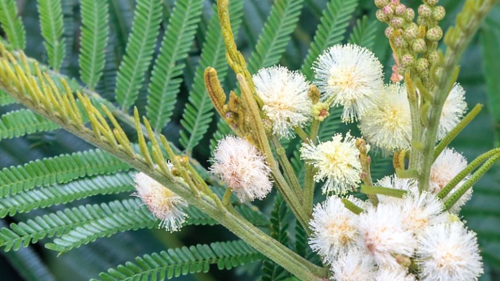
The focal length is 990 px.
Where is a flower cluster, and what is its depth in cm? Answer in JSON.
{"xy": [396, 253], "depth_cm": 15.4}
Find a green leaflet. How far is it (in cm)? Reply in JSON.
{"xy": [173, 265], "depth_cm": 16.9}
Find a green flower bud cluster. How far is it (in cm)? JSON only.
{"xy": [412, 29], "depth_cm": 15.5}
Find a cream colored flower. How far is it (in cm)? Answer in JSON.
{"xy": [449, 261], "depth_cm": 15.2}
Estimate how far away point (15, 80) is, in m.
0.15
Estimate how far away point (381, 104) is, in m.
0.17
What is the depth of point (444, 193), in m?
0.16
